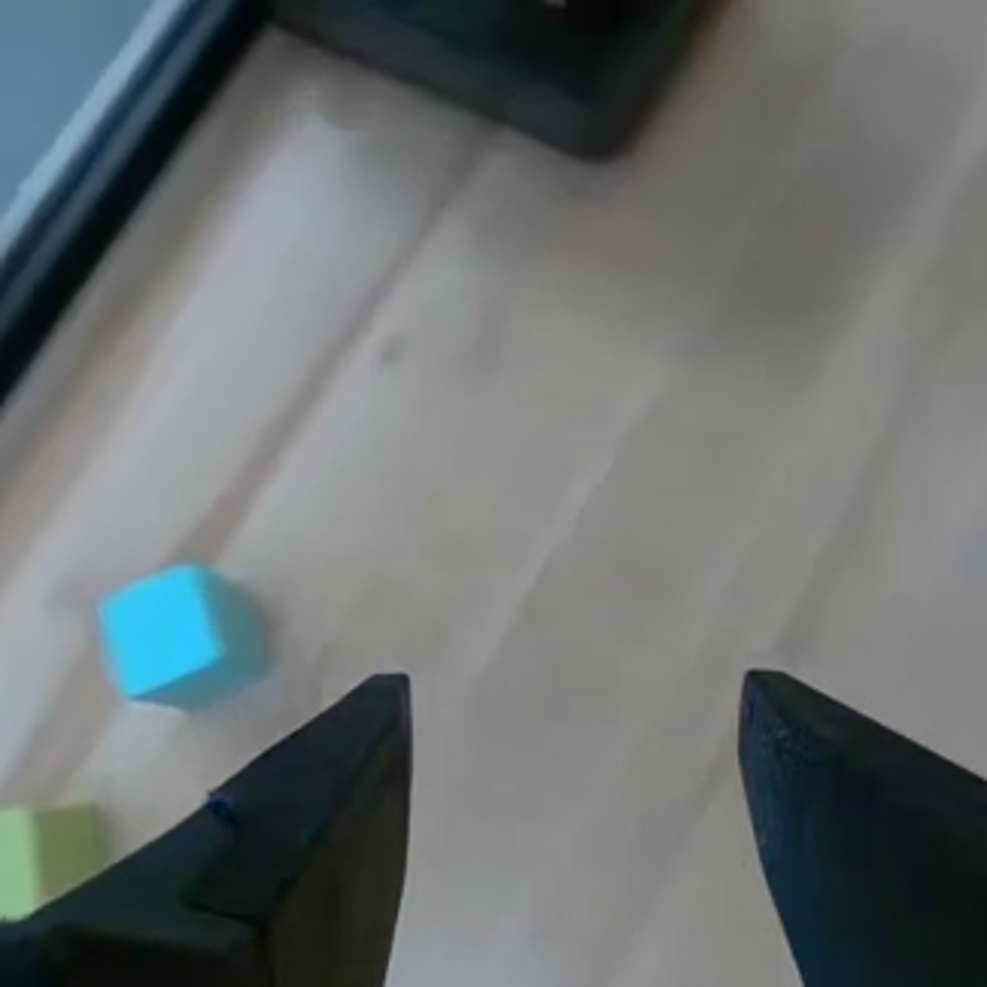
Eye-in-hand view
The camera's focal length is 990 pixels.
If we keep only the pixel columns to the right of the teal block at (168, 633)'s center, is the green block at (19, 864)'s center kept?
1. yes 2. no

2

Putting the teal block at (168, 633) and the green block at (19, 864) in a lunchbox without changing their sideways order in the image, on which side does the teal block at (168, 633) end up: left or right?
1. left 2. right

2

